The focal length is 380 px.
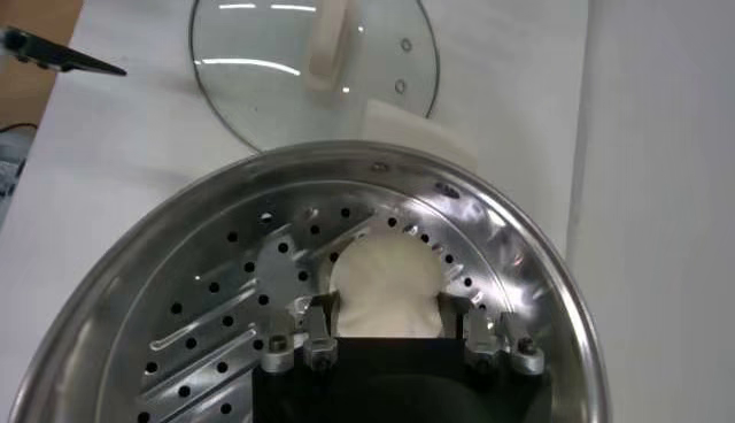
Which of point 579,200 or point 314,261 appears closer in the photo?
point 314,261

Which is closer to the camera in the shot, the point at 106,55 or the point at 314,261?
the point at 314,261

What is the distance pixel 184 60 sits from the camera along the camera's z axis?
39.2cm

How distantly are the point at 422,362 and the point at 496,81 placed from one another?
0.432 meters

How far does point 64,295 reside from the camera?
1.123 feet

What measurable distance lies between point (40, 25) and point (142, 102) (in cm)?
12.8

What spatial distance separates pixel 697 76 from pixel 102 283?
77.2cm

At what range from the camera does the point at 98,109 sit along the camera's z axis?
1.201 feet

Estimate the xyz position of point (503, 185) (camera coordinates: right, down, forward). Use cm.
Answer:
(16.4, -3.4, 46.6)

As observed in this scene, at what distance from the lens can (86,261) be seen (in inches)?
13.76

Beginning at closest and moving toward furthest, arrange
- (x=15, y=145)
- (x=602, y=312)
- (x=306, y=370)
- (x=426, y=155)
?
(x=306, y=370), (x=426, y=155), (x=15, y=145), (x=602, y=312)

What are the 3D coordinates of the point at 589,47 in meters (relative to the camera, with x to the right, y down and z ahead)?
(0.310, -0.235, 0.529)

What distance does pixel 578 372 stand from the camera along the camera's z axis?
217mm

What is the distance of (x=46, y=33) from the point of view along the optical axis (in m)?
0.376

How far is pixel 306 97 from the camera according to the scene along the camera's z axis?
0.417m

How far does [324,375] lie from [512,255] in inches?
6.33

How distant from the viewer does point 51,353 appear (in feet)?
0.576

